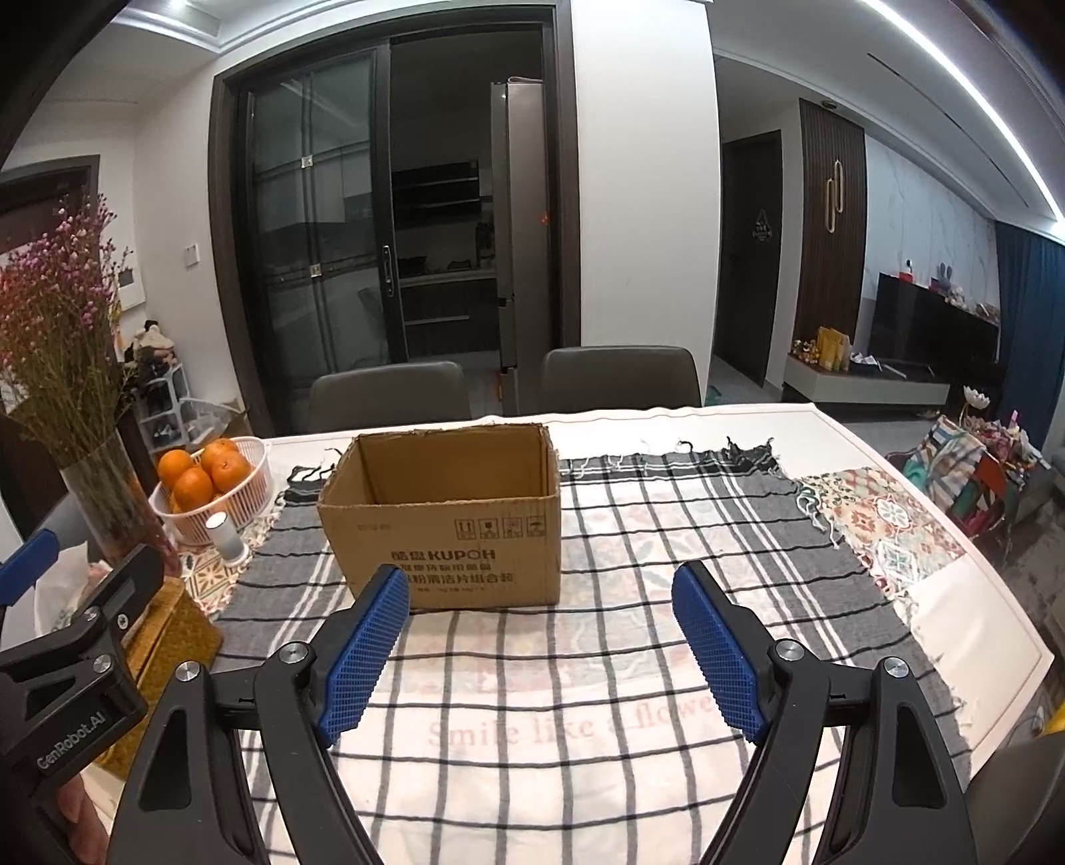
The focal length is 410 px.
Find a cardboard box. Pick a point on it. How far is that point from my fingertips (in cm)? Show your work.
Where the fingertips would meet: at (542, 571), depth: about 12.9 cm
Cardboard box: at (456, 506), depth: about 34.6 cm
Forward = object depth - fingertip depth = 34.6 - 12.9 = 21.7 cm
Right of the fingertips: about -7.2 cm
Down from the fingertips: about 0.4 cm
Straight-line distance = sqrt(forward^2 + right^2 + down^2) = sqrt(21.7^2 + (-7.2)^2 + 0.4^2) = 22.9 cm
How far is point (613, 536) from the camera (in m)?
0.521
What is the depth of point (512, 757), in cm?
28.0
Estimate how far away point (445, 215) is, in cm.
315.7
